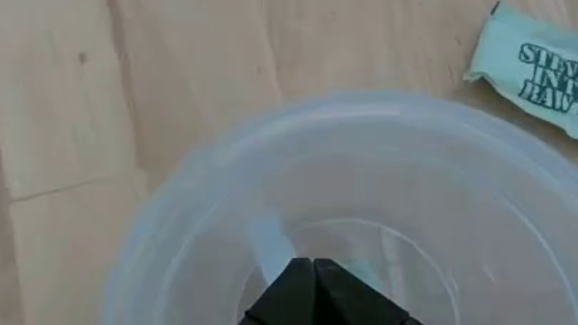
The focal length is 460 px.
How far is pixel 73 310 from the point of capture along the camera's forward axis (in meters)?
0.135

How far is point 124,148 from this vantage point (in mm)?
144

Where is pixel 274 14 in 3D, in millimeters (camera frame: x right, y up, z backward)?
(-5, 47, -152)

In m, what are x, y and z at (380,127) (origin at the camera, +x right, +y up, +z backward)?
(0.027, 0.010, -0.139)

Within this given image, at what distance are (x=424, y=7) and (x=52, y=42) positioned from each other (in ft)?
0.401

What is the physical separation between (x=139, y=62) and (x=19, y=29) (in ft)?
0.144

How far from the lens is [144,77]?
149mm

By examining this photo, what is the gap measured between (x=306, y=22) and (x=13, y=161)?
0.105 meters

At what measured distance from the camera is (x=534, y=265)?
0.135 meters

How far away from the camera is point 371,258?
136 mm

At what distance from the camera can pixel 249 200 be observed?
13.9 cm

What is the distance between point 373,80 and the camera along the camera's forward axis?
0.484 ft

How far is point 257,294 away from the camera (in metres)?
0.133

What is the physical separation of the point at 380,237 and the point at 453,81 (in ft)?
0.176

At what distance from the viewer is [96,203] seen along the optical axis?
0.462ft

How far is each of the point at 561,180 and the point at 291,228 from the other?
0.080 metres

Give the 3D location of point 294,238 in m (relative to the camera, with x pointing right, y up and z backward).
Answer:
(0.001, -0.023, -0.137)

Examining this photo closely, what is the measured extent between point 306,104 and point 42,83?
0.087m
